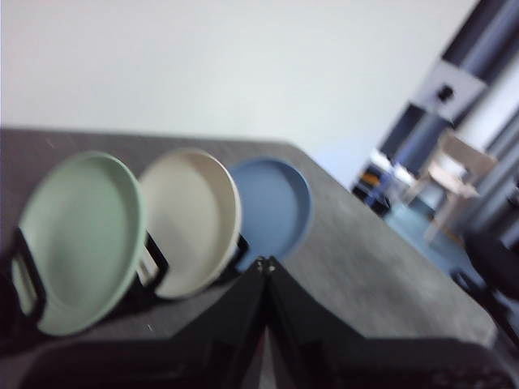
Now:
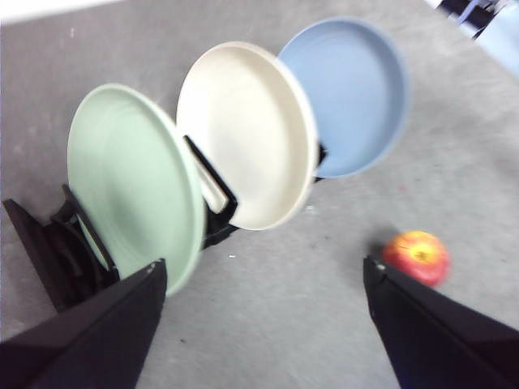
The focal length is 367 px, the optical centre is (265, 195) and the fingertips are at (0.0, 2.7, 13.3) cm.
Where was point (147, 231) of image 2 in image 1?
[78, 282]
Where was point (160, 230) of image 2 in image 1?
[91, 281]
